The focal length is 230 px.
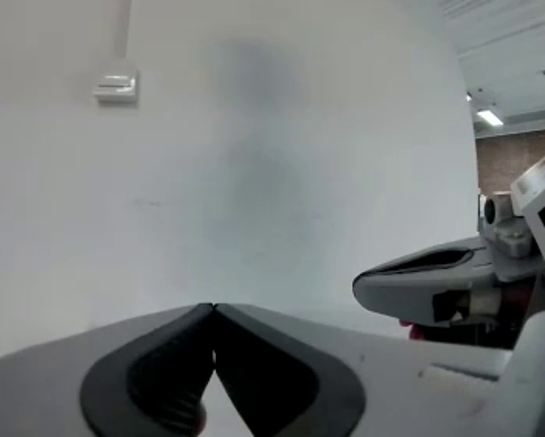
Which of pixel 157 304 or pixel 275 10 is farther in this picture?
pixel 275 10

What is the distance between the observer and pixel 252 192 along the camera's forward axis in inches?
22.09

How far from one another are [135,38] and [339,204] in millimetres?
698

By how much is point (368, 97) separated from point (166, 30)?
673 mm

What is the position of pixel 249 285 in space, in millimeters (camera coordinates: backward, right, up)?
(-582, -54, -168)

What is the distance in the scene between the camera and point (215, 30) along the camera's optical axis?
0.469 m

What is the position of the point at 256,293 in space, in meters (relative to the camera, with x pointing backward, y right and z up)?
(-0.595, -0.035, -0.191)

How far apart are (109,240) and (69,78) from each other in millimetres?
370

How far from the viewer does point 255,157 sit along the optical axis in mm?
556

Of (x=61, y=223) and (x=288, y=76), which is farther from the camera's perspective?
(x=288, y=76)

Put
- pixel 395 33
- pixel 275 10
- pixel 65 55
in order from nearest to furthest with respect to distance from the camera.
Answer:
pixel 65 55, pixel 275 10, pixel 395 33

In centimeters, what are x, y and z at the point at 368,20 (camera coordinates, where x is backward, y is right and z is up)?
(-76.4, 43.7, 77.0)

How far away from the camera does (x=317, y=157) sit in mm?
651

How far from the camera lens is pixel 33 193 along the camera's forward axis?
0.314m

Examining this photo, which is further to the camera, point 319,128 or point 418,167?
point 418,167

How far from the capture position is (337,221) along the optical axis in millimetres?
707

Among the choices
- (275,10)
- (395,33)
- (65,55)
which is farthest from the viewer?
(395,33)

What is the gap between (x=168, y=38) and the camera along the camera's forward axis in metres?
0.415

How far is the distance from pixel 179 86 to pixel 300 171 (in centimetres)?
37.4

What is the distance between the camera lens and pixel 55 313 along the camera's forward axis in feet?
1.170

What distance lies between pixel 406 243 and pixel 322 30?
821mm

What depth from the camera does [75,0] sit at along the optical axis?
0.280 meters

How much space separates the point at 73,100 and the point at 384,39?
112.8cm
